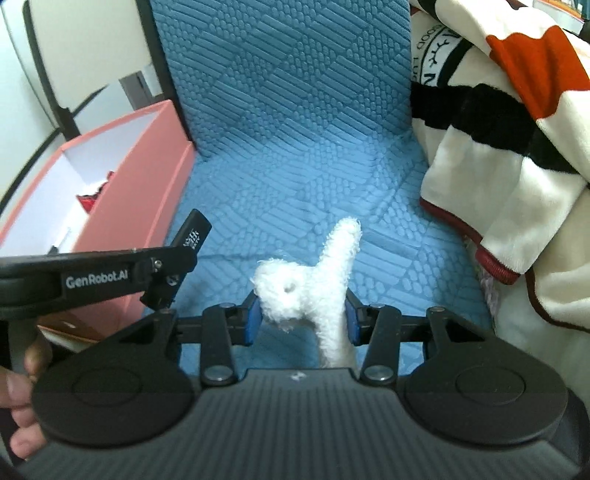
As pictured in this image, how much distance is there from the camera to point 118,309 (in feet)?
0.733

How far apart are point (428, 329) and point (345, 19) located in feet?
1.223

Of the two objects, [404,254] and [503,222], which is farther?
[404,254]

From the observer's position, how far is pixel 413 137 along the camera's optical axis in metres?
0.384

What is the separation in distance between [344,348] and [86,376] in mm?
100

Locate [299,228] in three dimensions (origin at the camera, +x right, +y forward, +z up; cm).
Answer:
(0.1, 31.1, 0.0)

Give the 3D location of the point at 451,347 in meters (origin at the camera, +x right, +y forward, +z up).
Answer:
(0.041, 0.060, -0.032)

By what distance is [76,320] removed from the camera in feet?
0.582

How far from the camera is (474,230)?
232mm

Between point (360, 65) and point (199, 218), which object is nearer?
point (199, 218)

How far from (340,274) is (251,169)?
0.999 ft

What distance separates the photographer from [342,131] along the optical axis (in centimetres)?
40.3

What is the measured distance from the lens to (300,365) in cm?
21.5

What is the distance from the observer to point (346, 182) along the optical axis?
0.349m

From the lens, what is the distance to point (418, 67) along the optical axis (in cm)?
33.0

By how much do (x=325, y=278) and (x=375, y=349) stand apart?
2.43 inches

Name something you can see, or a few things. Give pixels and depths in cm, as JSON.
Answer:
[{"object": "white fluffy plush toy", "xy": [316, 280], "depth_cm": 12.8}, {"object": "blue quilted seat", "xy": [295, 177], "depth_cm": 36.7}]

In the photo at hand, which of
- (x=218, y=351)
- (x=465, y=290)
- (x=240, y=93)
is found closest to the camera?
(x=218, y=351)
